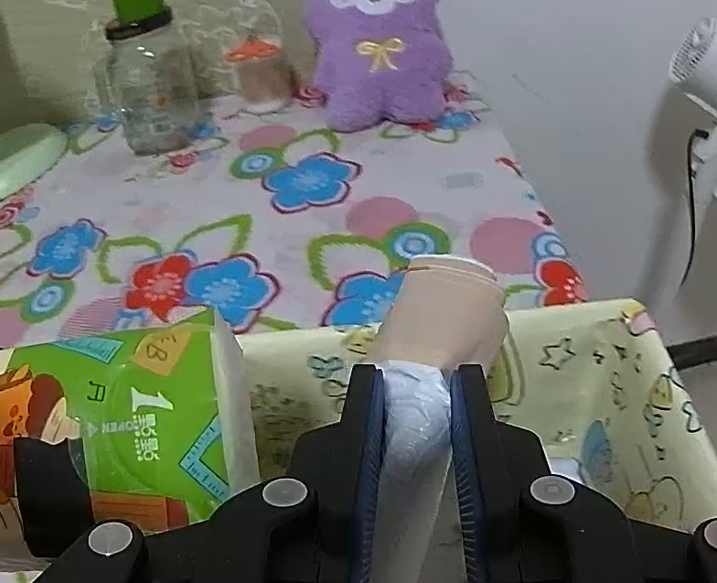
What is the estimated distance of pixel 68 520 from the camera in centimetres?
9.6

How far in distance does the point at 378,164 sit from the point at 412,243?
0.118m

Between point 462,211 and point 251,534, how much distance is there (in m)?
0.365

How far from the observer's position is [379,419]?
0.358 ft

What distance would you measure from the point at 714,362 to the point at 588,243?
58.8 cm

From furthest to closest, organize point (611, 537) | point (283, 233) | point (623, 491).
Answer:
point (283, 233) > point (623, 491) > point (611, 537)

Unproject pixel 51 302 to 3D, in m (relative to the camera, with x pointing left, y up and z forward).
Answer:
(0.235, -0.013, 0.386)

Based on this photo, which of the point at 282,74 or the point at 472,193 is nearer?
the point at 472,193

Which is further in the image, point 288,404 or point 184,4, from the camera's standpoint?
point 184,4

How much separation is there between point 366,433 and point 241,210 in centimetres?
37.3

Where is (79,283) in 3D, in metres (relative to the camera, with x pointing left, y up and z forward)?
(0.217, 0.002, 0.399)

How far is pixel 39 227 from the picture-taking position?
1.541ft

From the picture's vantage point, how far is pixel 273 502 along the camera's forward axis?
80 mm

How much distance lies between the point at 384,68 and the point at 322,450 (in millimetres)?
468

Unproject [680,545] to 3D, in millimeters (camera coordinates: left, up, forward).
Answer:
(-47, -39, 68)

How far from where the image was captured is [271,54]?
526 millimetres

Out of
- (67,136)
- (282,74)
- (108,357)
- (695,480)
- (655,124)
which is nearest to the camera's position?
(108,357)

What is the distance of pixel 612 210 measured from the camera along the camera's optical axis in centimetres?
79.1

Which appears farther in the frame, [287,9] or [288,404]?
[287,9]

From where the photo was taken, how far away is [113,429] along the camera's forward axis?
10.4 centimetres

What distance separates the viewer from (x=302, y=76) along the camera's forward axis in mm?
639

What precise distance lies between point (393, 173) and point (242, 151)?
15.9 cm

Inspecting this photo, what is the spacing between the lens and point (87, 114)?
2.141 feet
